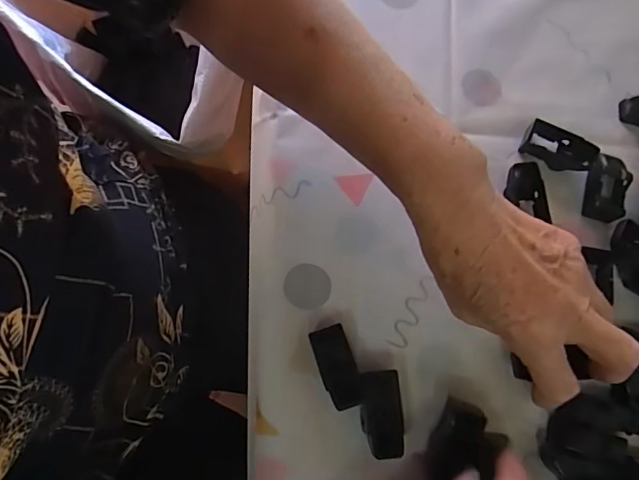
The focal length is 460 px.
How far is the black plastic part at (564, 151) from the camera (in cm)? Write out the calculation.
Edge pixels: (525, 133), (592, 164)
Actual span ≈ 5.4 cm
Span in pixels = sqrt((592 - 525)^2 + (164 - 133)^2) = 74 px
Depth = focal length * actual span / span in pixels = 460 * 5.4 / 74 = 33.6 cm
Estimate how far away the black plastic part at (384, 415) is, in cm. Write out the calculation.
Edge pixels: (377, 370), (385, 459)
Actual span ≈ 5.6 cm
Span in pixels = sqrt((385 - 377)^2 + (459 - 370)^2) = 89 px
Depth = focal length * actual span / span in pixels = 460 * 5.6 / 89 = 28.9 cm
